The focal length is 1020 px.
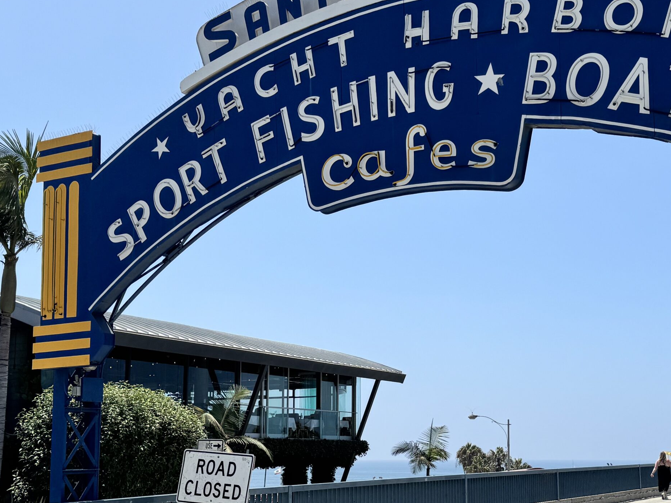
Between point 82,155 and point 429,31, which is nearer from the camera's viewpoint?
point 429,31

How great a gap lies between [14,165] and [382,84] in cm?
1408

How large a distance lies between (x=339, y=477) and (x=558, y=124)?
2743cm

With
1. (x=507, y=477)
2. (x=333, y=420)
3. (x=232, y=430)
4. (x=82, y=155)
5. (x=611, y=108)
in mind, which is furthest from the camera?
(x=333, y=420)

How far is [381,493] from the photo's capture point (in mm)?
19496

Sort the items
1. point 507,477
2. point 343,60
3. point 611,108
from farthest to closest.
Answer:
point 507,477
point 343,60
point 611,108

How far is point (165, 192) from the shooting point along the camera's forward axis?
1462 cm

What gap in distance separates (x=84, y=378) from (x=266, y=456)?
1396cm

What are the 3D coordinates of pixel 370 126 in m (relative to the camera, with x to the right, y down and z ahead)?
(0.45, -1.56, 13.04)

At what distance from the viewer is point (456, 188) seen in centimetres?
1248

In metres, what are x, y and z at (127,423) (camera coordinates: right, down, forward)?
(-3.89, 3.24, 19.31)

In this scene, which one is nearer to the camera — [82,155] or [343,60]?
[343,60]

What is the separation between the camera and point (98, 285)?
15094 mm

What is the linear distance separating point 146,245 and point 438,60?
498 cm

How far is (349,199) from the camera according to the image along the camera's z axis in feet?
42.8

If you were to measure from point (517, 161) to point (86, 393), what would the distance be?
7.37 meters

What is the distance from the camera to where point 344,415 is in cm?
3661

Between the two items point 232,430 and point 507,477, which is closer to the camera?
point 507,477

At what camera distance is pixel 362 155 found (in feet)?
42.8

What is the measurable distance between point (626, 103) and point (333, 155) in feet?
12.5

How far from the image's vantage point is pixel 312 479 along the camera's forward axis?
34969mm

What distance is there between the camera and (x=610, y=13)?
37.8 feet

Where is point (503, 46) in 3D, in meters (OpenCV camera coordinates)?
(1.99, -2.42, 12.18)
